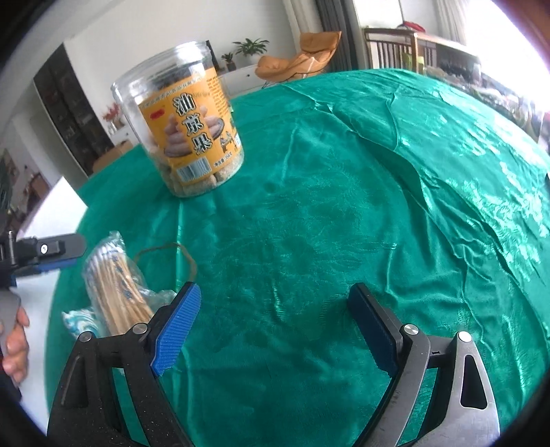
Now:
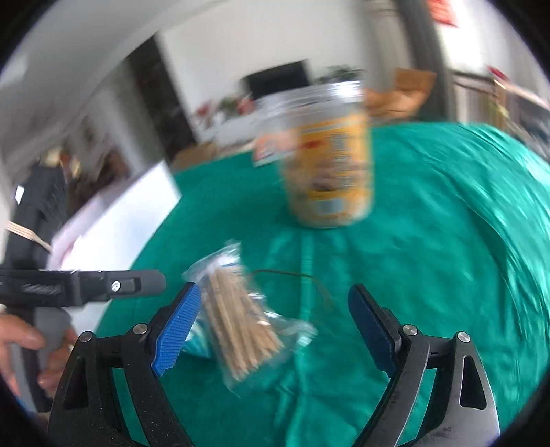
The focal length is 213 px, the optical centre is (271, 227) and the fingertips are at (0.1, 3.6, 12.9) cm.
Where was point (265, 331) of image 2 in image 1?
[139, 308]
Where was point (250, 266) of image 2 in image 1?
[135, 250]
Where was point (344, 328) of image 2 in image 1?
[215, 292]
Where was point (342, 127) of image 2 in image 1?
[185, 87]
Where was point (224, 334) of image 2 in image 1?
[108, 316]
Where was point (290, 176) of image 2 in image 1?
[154, 151]
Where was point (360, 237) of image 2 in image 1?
[231, 193]
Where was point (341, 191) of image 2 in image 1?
[199, 152]
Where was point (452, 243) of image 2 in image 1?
[341, 176]
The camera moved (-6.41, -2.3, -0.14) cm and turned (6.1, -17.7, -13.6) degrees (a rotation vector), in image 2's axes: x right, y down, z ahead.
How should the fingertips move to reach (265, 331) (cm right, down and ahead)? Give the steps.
Same point in image 1: (139, 308)
Lens distortion: too large to triangulate
Depth: about 15.7 cm
Right of the camera: about -0.5 cm
Down from the camera: about 8.4 cm
From the fingertips = (right, down, depth) - fingertips = (-0.5, 8.4, 15.7) - (0.1, 3.6, 12.9) = (-0.6, 4.8, 2.8) cm
Would the fingertips close on that exact spot? no
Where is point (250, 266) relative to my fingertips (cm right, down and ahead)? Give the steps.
Same point in image 1: (135, 250)
Lens distortion: too large to triangulate
Depth: about 23.3 cm
Right of the camera = (x - centre x) * depth / focal length = (250 - 271) * 23.3 / 213 = -2.3 cm
Down from the camera = (y - centre y) * depth / focal length = (266 - 227) * 23.3 / 213 = 4.3 cm
From the fingertips = (right, down, depth) - fingertips = (-2.3, 4.3, 23.3) - (0.1, 3.6, 12.9) = (-2.4, 0.7, 10.4) cm
Would the fingertips close on that exact spot? no
